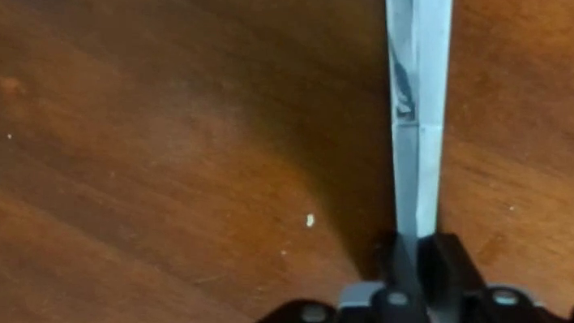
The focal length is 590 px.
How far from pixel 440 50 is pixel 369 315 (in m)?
0.075

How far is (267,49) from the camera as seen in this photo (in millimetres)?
166

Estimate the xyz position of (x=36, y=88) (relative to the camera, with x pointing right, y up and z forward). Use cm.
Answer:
(-6.8, 2.0, 16.7)

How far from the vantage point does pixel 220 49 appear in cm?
16.6

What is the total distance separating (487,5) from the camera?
163 millimetres

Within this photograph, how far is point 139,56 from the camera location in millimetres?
166

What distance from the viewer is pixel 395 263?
0.479ft

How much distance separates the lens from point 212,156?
0.168m

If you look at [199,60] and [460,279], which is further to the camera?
[199,60]

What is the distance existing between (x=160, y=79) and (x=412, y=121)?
0.229ft

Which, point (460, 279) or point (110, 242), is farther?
point (110, 242)

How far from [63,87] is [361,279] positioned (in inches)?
3.89

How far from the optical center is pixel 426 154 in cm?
16.2

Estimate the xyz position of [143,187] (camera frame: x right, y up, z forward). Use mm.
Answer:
(-40, -8, 169)

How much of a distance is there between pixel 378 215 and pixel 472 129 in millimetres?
36

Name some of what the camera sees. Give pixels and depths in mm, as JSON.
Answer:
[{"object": "wooden table", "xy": [129, 122], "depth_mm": 168}, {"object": "fork", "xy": [421, 82], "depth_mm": 159}]

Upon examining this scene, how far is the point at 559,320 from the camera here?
0.407ft
